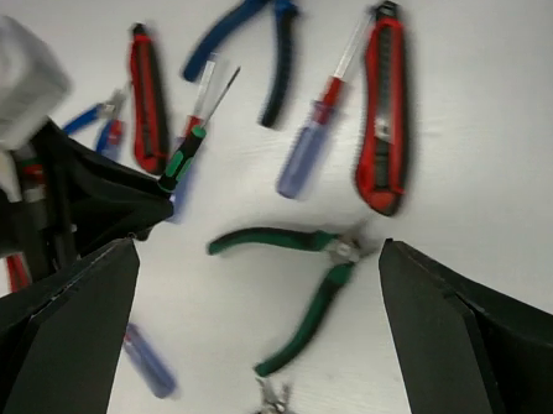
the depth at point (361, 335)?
375mm
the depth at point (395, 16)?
358mm
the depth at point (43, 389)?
87mm
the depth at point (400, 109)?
351mm
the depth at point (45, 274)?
251mm
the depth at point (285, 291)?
407mm
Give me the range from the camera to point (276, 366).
397mm
